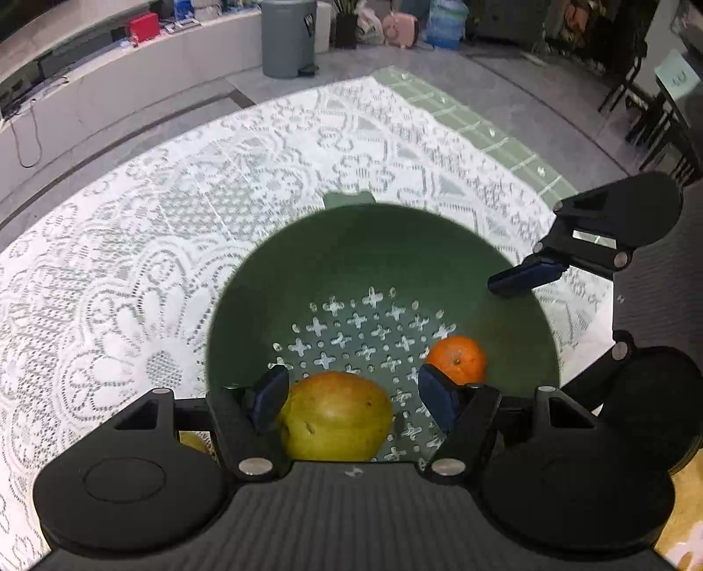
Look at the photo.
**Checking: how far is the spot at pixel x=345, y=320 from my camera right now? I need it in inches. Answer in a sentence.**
Measured from the camera, the spot at pixel x=345, y=320 is 10.0 in away.

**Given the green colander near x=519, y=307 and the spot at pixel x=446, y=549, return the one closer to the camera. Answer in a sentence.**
When the green colander near x=519, y=307 and the spot at pixel x=446, y=549 are compared by distance to the camera, the closer is the spot at pixel x=446, y=549.

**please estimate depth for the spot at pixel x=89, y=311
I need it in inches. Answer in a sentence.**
From the lens, the spot at pixel x=89, y=311 is about 9.1 in away.

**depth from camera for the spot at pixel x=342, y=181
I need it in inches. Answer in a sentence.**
Relative to the camera, the spot at pixel x=342, y=181 sits at a depth of 13.1 in.

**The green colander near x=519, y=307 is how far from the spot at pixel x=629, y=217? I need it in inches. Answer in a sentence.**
From the spot at pixel x=629, y=217 to the green colander near x=519, y=307 it is 4.1 in.

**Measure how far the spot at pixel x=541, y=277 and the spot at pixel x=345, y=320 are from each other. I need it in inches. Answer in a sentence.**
The distance of the spot at pixel x=541, y=277 from the spot at pixel x=345, y=320 is about 5.8 in.

